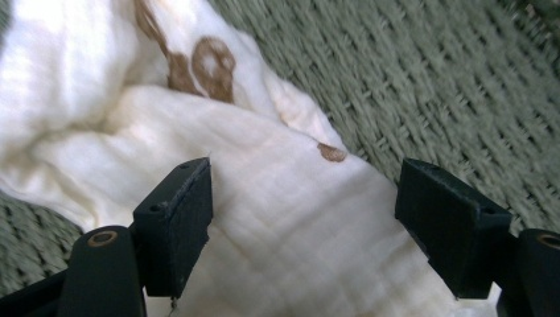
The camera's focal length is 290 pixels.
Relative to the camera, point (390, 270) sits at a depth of 9.8 cm.
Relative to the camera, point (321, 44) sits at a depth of 13.1 cm.
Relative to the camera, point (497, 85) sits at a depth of 12.5 cm.
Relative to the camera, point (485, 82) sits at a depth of 12.5 cm.
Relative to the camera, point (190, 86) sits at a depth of 11.6 cm.
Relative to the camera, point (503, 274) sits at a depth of 6.5 cm.
